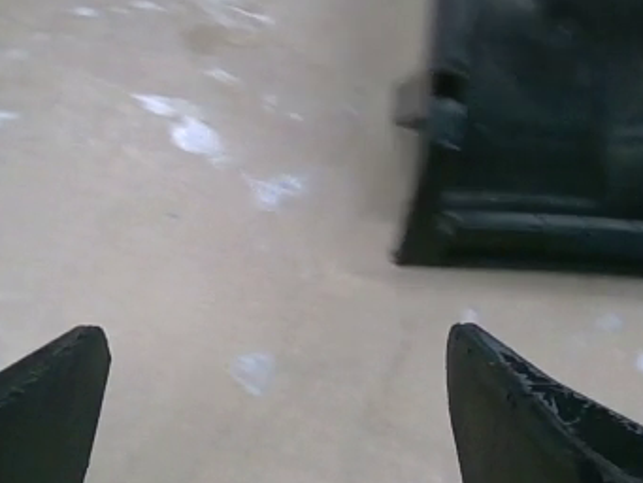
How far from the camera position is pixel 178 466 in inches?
11.23

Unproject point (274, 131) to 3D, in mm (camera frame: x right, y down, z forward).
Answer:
(-18, -41, 272)

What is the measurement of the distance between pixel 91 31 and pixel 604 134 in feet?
0.637

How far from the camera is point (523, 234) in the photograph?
0.773ft

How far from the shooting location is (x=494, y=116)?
271 millimetres

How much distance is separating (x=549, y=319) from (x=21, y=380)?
0.219 meters

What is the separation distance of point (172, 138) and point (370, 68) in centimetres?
7.8

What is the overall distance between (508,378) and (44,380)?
0.070m

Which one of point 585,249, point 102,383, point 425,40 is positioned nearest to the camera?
point 102,383

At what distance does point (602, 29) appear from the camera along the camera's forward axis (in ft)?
0.880

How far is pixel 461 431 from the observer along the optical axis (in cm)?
13.5

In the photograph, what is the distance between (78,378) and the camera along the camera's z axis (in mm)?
127

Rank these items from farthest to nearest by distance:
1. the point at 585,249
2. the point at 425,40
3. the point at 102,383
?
the point at 425,40
the point at 585,249
the point at 102,383

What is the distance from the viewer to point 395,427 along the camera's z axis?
0.286 meters

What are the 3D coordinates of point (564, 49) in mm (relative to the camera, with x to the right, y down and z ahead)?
(90, -71, 269)

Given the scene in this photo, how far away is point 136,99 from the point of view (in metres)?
0.269

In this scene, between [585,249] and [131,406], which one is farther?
[131,406]

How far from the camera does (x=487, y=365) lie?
4.65 inches

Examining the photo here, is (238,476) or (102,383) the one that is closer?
(102,383)

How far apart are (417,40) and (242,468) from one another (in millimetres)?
176

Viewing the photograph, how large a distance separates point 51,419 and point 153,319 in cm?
16.6

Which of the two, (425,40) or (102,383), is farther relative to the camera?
(425,40)

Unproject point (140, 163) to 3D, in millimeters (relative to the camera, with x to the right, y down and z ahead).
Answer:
(-67, -29, 272)
